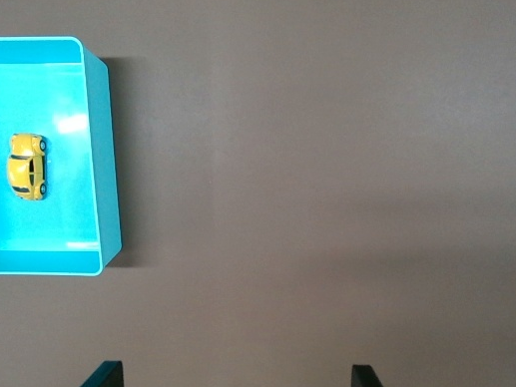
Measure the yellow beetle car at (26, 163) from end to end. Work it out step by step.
True size ≈ 10.2 cm
Edge pixels: (26, 134), (26, 198)
Size in pixels = 198 - 134 = 64 px
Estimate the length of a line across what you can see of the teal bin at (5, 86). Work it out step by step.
True size ≈ 32.9 cm
Edge pixels: (30, 37), (30, 273)
Size in pixels = 273 - 37 = 236 px
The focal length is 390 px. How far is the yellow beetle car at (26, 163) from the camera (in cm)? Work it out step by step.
Depth = focal length × true size / size in pixels = 390 × 10.2 / 64 = 62.2 cm
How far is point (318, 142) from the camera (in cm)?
61.5
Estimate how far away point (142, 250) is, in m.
0.662
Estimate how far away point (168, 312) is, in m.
0.687
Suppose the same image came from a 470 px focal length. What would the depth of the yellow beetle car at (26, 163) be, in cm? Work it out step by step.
Depth = focal length × true size / size in pixels = 470 × 10.2 / 64 = 74.9 cm
